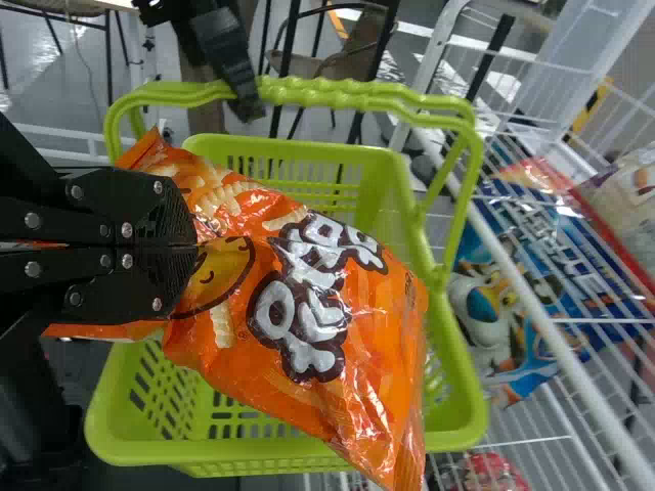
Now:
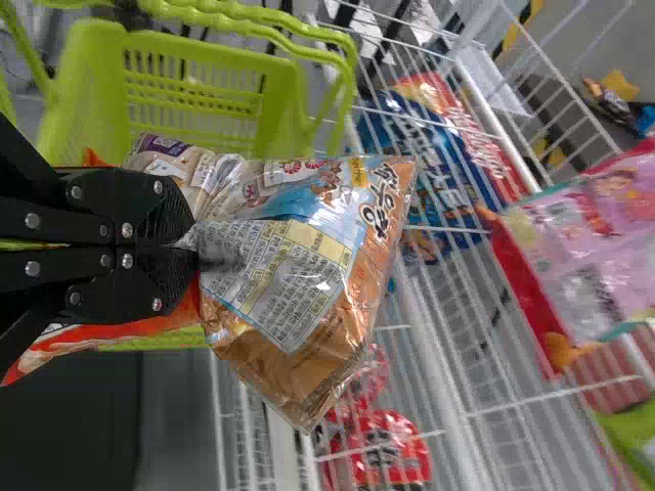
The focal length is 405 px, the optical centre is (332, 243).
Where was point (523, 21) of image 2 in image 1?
[591, 106]
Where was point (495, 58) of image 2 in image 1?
[567, 143]
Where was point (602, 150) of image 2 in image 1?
out of view
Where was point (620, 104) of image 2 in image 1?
out of view
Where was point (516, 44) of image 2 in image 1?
[587, 127]
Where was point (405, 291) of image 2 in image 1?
[589, 398]
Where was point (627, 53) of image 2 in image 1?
out of view
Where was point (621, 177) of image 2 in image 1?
out of view
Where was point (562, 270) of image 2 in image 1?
out of view
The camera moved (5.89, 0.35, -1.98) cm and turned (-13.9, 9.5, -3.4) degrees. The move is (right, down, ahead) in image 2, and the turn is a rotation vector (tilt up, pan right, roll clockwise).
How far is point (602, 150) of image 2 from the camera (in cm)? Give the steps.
Match in image 1: out of view, so can't triangulate
Depth ≈ 115.7 cm
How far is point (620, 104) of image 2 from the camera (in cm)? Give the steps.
Match in image 1: out of view, so can't triangulate
Depth ≈ 132.2 cm
